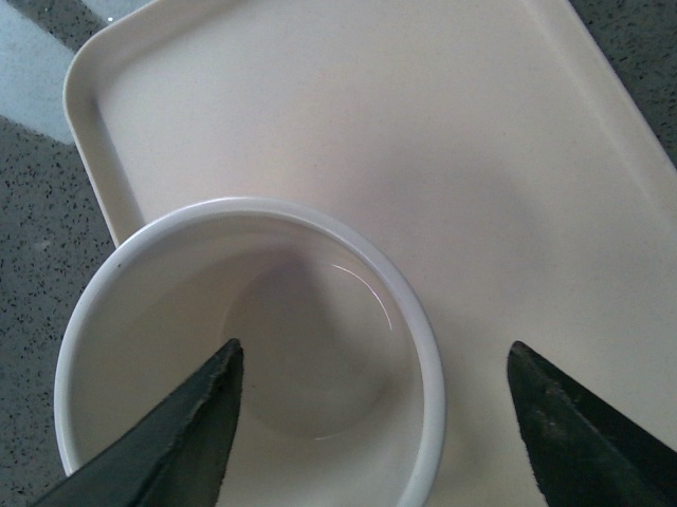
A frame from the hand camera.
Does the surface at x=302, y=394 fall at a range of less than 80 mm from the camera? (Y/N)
N
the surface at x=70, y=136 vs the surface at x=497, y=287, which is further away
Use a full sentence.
When the surface at x=70, y=136 and the surface at x=497, y=287 are compared by camera distance, the farther is the surface at x=70, y=136.
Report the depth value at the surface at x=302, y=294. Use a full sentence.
Measured from the camera, the surface at x=302, y=294 is 185 mm away.
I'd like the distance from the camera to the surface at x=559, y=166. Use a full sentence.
The scene depth at the surface at x=559, y=166 is 180 mm.
